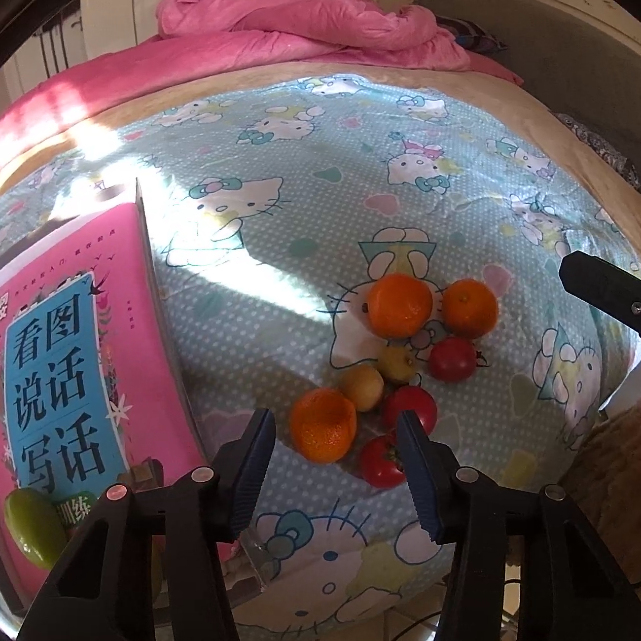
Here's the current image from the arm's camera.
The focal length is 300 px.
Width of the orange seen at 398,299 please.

Approx. 4.0 centimetres.

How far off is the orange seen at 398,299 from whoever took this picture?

Approx. 17.5 centimetres.

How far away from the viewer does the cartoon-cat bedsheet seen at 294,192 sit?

Approx. 24.0 centimetres.

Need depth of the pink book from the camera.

Approx. 15.9 centimetres.

